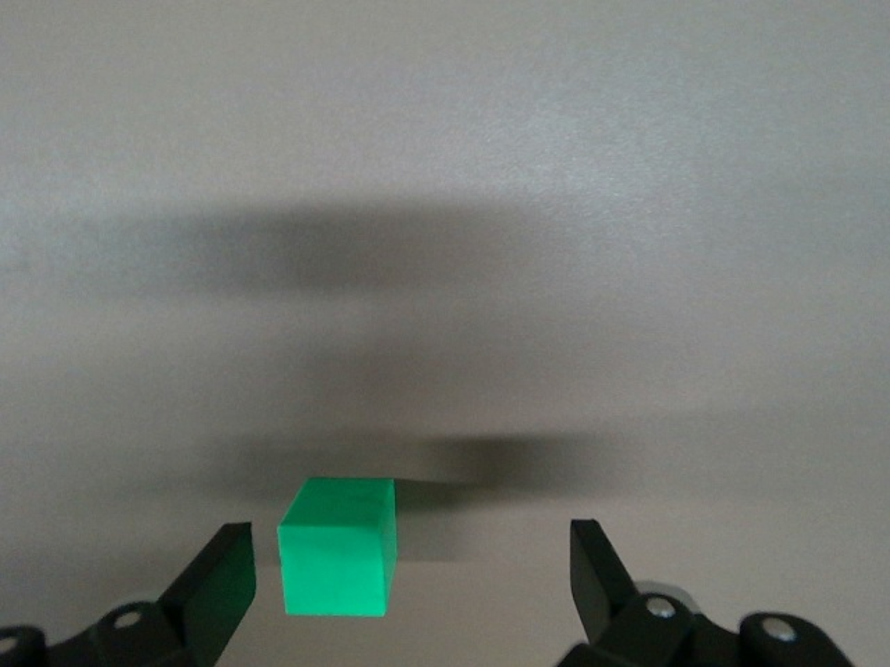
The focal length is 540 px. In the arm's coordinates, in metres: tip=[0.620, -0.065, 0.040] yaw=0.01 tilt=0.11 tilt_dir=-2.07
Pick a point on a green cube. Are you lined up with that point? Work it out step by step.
Green cube: pixel (338, 527)
Going straight down, the gripper lands at: (425, 465)
Gap right in the picture ≈ -0.027 m
Gap up in the picture ≈ -0.009 m
Picture right, in the arm's axes = (cos(yaw), sin(yaw)) = (cos(0.01), sin(0.01)) = (1.000, 0.010)
Picture up, in the arm's axes = (-sin(yaw), cos(yaw)) = (-0.010, 1.000)
Move = gap right · picture right + gap up · picture up = -0.027 · (1.000, 0.010) + (-0.009) · (-0.010, 1.000) = (-0.027, -0.009) m
New position = tip + move = (0.620, -0.065) + (-0.027, -0.009) = (0.593, -0.074) m
Distance to move = √((-0.027)² + (-0.009)²) = 0.028 m
Lined up (within 0.02 m)? 0.028 ≥ 0.02, so no
